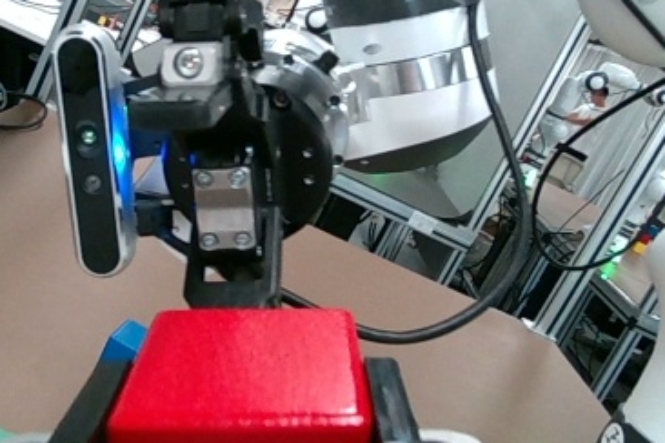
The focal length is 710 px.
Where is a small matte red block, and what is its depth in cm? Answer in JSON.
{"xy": [240, 422], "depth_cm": 12.9}
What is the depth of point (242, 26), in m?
0.32
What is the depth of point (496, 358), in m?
1.27
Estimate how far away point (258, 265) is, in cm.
34.8
